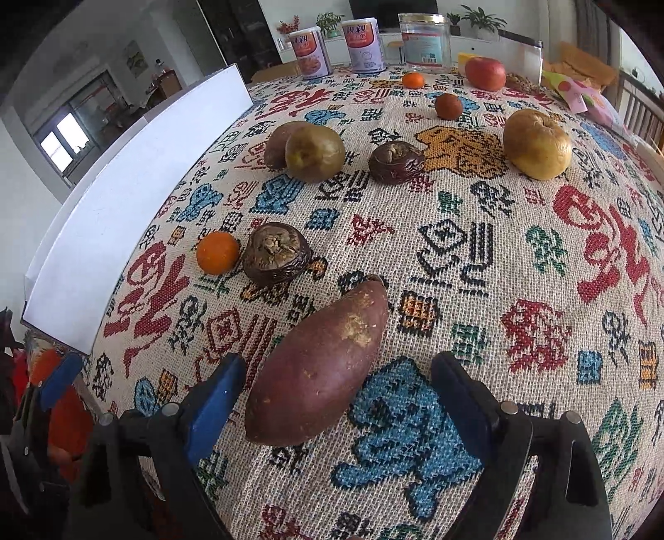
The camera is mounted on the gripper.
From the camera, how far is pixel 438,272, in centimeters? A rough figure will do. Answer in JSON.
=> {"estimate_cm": 14}
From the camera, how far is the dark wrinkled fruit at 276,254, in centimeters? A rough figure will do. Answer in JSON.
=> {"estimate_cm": 14}
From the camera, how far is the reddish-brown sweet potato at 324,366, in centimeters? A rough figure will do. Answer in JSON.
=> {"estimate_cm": 10}
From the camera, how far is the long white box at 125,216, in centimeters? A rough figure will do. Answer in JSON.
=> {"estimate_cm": 21}
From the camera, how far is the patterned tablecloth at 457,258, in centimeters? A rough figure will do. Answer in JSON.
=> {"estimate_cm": 14}
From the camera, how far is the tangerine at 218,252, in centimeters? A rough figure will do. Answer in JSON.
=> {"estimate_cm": 16}
